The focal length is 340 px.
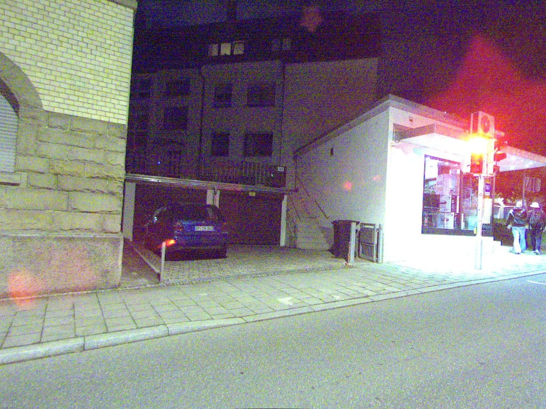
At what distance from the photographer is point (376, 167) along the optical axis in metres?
9.31

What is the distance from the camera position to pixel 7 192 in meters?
4.88

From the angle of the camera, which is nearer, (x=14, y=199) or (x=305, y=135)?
(x=14, y=199)

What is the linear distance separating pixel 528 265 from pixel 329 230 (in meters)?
5.82

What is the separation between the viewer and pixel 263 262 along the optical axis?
26.5 ft

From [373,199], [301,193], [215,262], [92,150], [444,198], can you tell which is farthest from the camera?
[301,193]

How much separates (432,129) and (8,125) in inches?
331

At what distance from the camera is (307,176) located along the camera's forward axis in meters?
14.8

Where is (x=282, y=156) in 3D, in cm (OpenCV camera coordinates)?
(49, -240, 1764)

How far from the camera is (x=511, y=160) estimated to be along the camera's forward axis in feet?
36.6

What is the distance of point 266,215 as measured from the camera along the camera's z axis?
1356cm

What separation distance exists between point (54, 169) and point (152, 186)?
7037mm

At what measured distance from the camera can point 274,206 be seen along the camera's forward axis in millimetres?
13749

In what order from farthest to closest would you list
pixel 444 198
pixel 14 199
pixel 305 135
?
pixel 305 135
pixel 444 198
pixel 14 199

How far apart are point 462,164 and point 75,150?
9.25 metres

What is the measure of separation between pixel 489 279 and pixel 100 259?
7702mm

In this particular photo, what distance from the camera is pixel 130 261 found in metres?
7.60

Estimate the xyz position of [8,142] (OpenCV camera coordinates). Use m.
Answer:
(-4.00, -0.90, 5.09)

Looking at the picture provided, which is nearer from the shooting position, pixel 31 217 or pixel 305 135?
pixel 31 217

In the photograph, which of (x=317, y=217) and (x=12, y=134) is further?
(x=317, y=217)

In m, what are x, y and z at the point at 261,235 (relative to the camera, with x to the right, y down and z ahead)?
(-0.46, 1.20, 13.53)

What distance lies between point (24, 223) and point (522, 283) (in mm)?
9244

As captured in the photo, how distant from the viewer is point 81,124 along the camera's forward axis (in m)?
5.37
